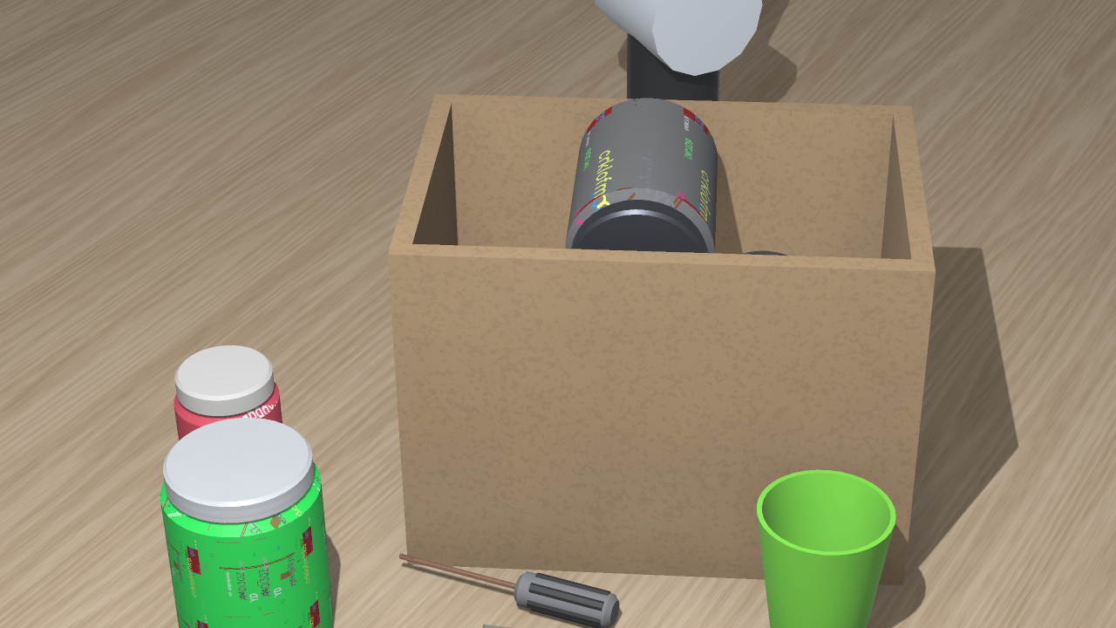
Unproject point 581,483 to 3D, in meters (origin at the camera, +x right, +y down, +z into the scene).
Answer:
(0.014, 0.100, 1.203)

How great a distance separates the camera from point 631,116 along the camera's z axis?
122.8 cm

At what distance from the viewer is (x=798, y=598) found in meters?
1.141

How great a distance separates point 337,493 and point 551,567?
6.23 inches

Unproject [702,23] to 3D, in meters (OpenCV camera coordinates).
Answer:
(0.110, -0.221, 1.558)

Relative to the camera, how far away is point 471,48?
6.143ft

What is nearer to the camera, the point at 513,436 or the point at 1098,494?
the point at 513,436

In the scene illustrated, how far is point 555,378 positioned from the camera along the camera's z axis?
45.86 inches

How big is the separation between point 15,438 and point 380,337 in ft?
0.865

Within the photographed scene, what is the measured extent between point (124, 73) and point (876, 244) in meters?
0.808

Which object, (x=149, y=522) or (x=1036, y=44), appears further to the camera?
(x=1036, y=44)

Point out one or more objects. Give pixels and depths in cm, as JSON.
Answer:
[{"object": "screwdriver", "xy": [550, 596], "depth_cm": 119.2}]

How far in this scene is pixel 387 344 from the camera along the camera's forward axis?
1455mm

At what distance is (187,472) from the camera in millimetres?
1122

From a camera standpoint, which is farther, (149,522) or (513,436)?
(149,522)

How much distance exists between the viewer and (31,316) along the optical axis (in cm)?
149.2

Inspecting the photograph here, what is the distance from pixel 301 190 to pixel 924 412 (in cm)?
55.5

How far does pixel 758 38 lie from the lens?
1.883 m
